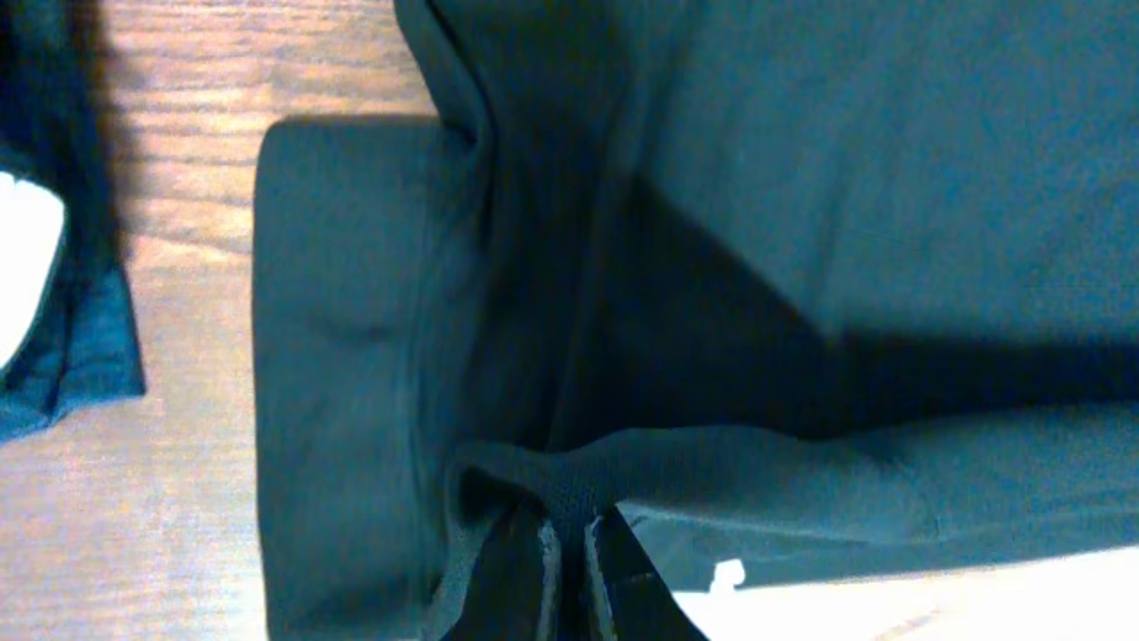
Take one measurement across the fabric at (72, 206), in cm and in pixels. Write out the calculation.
Physical size ≈ 13.1 cm
Edges: (72, 48), (72, 410)
Size in the image = 410 - 48 = 362 px
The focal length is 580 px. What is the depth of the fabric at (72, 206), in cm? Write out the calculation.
Depth = focal length × physical size / size in the image = 580 × 13.1 / 362 = 21.0 cm
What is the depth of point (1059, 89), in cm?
25.1
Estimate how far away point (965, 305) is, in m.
0.250
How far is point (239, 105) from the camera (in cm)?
22.9
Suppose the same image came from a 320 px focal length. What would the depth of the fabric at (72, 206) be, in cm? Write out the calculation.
Depth = focal length × physical size / size in the image = 320 × 13.1 / 362 = 11.6 cm
